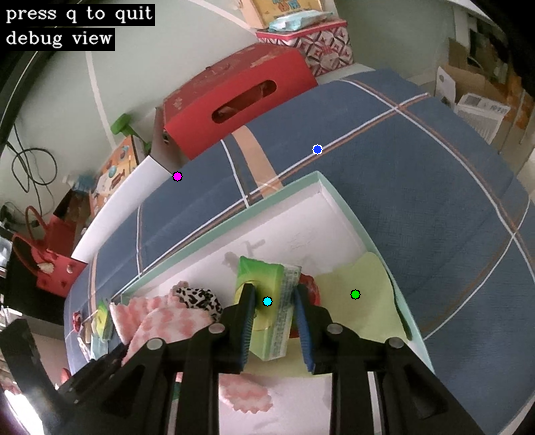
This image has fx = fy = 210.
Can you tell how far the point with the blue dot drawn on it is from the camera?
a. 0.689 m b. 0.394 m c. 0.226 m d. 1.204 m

c

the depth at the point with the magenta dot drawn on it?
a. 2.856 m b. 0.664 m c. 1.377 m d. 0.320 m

d

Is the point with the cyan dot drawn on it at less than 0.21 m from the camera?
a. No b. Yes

b

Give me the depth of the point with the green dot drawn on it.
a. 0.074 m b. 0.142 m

b

